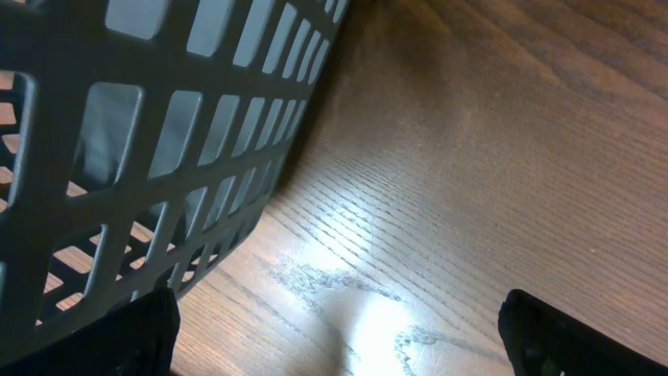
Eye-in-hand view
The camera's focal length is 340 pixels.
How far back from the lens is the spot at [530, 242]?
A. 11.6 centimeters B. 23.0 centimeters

B. 23.0 centimeters

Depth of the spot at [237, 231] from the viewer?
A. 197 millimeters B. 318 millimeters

A. 197 millimeters

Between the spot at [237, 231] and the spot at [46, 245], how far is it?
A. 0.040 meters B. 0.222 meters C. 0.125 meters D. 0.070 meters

C. 0.125 meters

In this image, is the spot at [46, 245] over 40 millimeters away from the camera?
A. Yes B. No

A. Yes

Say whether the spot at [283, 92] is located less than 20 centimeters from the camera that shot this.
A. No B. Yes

B. Yes

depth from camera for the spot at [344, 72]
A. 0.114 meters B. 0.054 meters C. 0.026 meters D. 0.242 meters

D. 0.242 meters

